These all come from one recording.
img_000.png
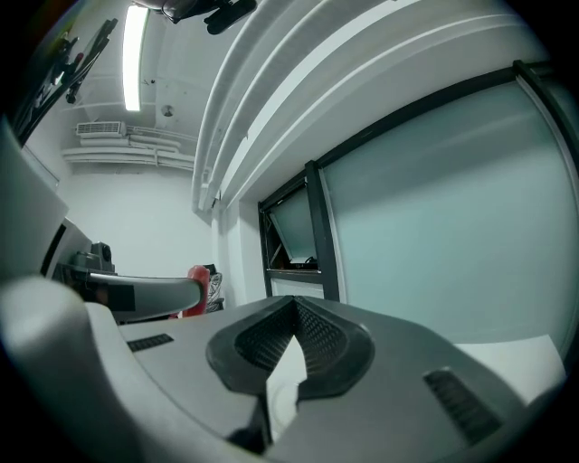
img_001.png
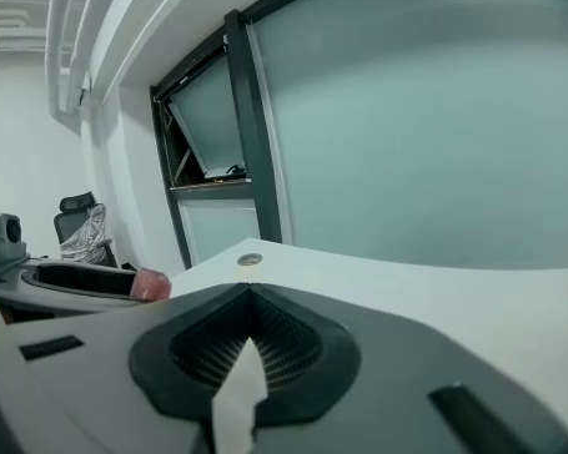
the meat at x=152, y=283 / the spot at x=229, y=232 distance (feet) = 3.7
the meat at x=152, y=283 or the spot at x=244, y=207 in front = meat at x=152, y=283
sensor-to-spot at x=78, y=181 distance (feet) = 4.0
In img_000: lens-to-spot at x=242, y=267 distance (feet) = 4.7
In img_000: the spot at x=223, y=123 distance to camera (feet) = 5.7
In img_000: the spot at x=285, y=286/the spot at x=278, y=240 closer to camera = spot at x=285, y=286
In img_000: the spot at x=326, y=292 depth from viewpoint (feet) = 2.9
